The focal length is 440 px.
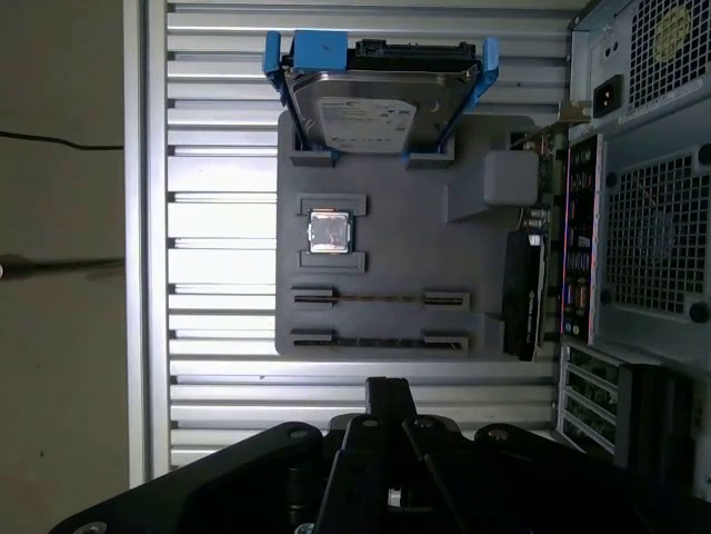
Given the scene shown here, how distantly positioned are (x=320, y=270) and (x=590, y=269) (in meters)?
0.21

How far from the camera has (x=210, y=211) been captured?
0.38 metres

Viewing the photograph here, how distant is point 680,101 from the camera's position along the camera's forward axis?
0.790 feet

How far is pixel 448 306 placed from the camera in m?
0.36

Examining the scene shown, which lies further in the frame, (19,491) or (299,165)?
(19,491)

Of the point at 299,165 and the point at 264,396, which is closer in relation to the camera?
the point at 299,165

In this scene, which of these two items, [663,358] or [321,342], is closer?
[663,358]

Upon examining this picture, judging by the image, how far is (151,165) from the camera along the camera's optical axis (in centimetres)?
37.3

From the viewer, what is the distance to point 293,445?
107mm

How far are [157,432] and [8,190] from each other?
1144 mm

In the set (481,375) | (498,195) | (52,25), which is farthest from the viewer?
(52,25)

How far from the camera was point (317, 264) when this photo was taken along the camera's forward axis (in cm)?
36.1

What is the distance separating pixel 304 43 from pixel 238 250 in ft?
0.67

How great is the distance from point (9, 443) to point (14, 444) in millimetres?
15

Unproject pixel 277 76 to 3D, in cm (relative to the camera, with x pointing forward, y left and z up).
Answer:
(22.3, 4.0, 10.0)

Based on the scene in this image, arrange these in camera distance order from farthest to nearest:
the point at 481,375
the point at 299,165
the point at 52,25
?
the point at 52,25 > the point at 481,375 > the point at 299,165

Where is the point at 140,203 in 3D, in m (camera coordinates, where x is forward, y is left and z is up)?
(0.371, 0.183, 0.059)

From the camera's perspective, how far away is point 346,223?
35.7cm

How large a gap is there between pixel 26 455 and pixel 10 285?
472 millimetres

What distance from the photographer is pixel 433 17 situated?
369 millimetres

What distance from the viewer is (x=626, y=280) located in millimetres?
291

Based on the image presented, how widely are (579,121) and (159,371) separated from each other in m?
0.37

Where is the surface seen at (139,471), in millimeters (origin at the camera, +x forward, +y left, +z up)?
(381, 190, -174)
